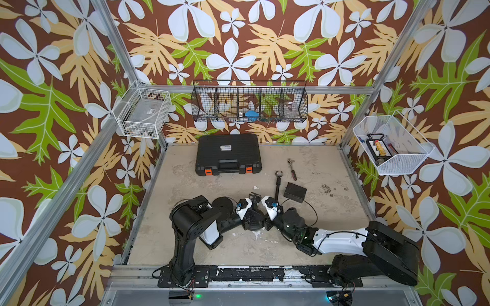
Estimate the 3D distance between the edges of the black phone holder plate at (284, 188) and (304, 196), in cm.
10.5
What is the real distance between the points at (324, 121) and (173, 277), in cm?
110.4
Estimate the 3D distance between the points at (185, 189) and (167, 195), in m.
0.095
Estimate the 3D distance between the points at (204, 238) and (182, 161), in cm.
60.2
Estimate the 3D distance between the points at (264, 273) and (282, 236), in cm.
17.6
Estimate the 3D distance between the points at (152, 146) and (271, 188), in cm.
75.7
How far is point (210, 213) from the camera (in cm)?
55.8
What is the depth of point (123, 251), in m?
0.863
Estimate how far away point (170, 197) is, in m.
0.990
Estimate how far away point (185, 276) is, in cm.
65.5
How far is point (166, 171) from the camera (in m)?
1.115
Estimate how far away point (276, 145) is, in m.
1.240
